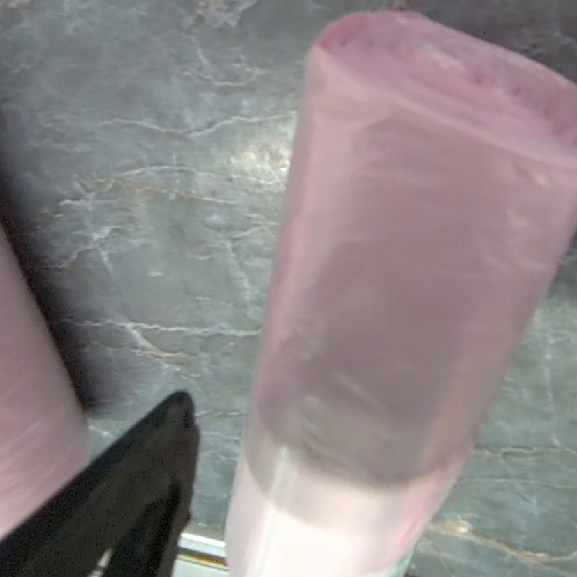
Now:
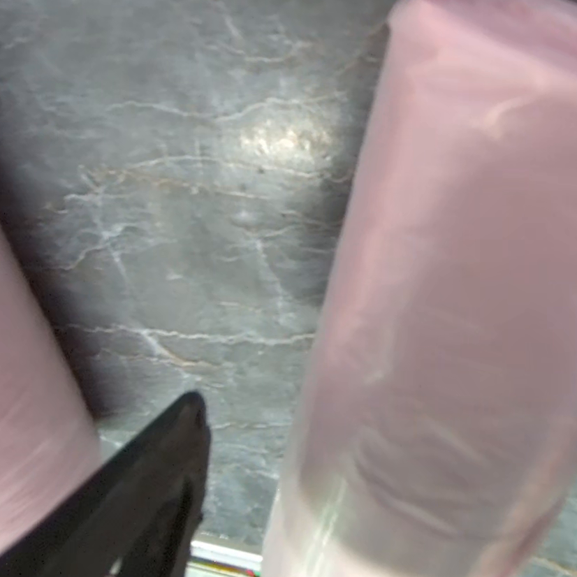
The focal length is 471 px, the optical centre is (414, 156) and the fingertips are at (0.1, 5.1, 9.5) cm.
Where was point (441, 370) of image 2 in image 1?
[358, 353]
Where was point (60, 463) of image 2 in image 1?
[50, 443]
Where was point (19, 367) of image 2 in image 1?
[17, 352]
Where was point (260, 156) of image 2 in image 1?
[228, 166]
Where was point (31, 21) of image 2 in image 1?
[34, 50]
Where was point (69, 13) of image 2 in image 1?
[66, 44]
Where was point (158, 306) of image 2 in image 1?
[141, 301]
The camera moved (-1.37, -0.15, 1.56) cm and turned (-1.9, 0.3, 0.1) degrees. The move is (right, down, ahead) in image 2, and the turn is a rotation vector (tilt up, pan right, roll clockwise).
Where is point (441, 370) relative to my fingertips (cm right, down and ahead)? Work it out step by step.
In image 1: (358, 353)
Lens distortion: small
Corrected for the turn = (358, 353) rotated by (1.9, -0.3, -0.1) degrees = (357, 335)
Parallax in x = 357 - 441 = -84 px
Pixels from centre = 357 - 414 = -57 px
Depth = (focal length * move right - pixels from centre * move ahead) / parallax = (471 * (-1.37) - (-57) * 1.56) / (-84) = (-645.27 - (-88.92)) / (-84) = -556.35 / (-84) = 6.6 cm
Right of the camera: about 0.4 cm
Down from the camera: about 2.8 cm
Offset = (right, down, depth) - fingertips = (0.4, 2.8, 6.6) - (0.1, 5.1, 9.5) = (0.3, -2.3, -2.9) cm
If I closed now, would that point be between the fingertips? no
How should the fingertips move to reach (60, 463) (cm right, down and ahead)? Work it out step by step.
In image 1: (50, 443)
Lens distortion: small
Corrected for the turn = (50, 443) rotated by (1.9, -0.3, -0.1) degrees = (54, 424)
Parallax in y = 424 - 463 = -39 px
Pixels from centre = 424 - 156 = 268 px
Depth = (focal length * move down - pixels from centre * move ahead) / parallax = (471 * (-0.15) - 268 * 1.56) / (-39) = (-70.65 - 418.08) / (-39) = -488.73 / (-39) = 12.5 cm
Right of the camera: about -9.5 cm
Down from the camera: about 7.6 cm
Offset = (right, down, depth) - fingertips = (-9.5, 7.6, 12.5) - (0.1, 5.1, 9.5) = (-9.6, 2.5, 3.0) cm
If I closed now, would that point be between the fingertips? no
